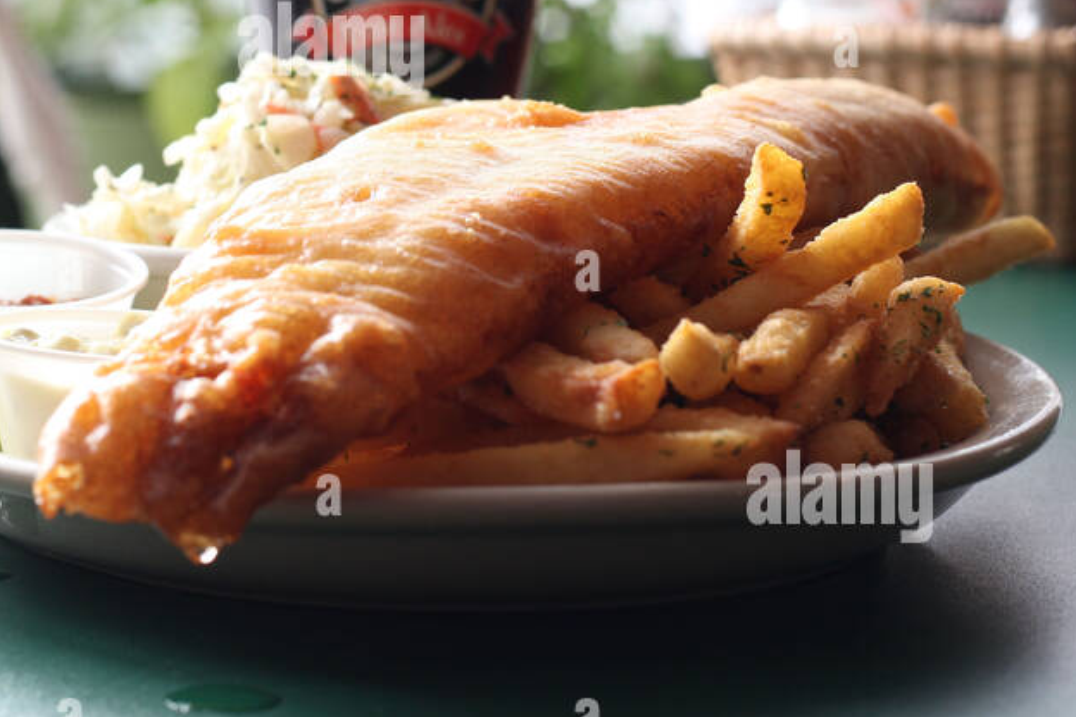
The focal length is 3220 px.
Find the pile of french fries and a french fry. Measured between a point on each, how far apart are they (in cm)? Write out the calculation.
Pile of french fries: at (728, 359), depth ≈ 72.1 cm
French fry: at (597, 454), depth ≈ 70.1 cm
Offset across the image ≈ 3.7 cm
Depth offset = 72.1 - 70.1 = 2.0 cm
Distance = √(offset across the image² + depth offset²) = √(3.7² + 2.0²) = 4.2 cm
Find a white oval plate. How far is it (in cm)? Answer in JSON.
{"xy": [452, 526], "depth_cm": 68.6}
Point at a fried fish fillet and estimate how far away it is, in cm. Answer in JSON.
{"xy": [445, 274], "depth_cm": 70.1}
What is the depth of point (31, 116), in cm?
161.8
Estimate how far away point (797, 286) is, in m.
0.755
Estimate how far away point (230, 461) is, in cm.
66.3
